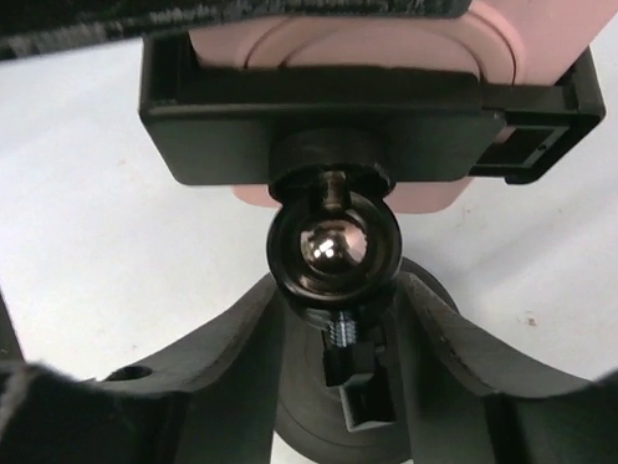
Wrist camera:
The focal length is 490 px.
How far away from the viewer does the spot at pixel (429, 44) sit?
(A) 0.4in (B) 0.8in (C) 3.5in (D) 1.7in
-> (C)
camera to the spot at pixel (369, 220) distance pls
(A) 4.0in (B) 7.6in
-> (A)
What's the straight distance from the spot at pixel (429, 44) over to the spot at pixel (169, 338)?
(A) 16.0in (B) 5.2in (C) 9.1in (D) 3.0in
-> (C)
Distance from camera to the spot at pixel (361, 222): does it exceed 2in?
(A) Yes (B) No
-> (A)
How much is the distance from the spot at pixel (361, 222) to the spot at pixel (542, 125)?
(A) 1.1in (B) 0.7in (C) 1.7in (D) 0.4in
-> (C)
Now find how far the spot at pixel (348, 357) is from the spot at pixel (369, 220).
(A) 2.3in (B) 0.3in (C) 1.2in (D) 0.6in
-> (C)
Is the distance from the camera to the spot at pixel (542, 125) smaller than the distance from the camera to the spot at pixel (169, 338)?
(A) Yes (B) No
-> (A)
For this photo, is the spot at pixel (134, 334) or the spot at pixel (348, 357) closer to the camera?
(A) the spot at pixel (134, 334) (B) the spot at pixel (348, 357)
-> (B)
